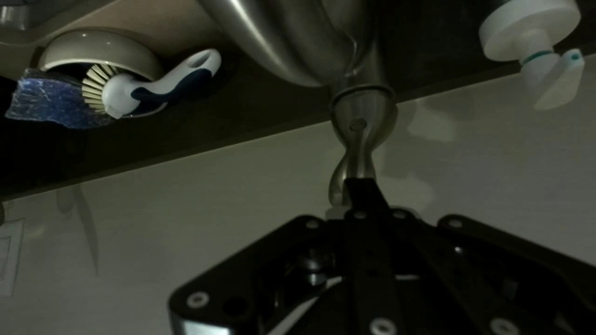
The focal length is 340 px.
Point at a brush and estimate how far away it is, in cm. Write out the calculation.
Location: (118, 96)
Edge pixels: (82, 95), (211, 77)
Size in pixels = √((211 − 82)² + (95 − 77)²) = 130 px
True size ≈ 14.2 cm
Depth = focal length × true size / size in pixels = 340 × 14.2 / 130 = 37.1 cm
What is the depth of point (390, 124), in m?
0.247
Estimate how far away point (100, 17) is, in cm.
34.5
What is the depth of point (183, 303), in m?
0.084
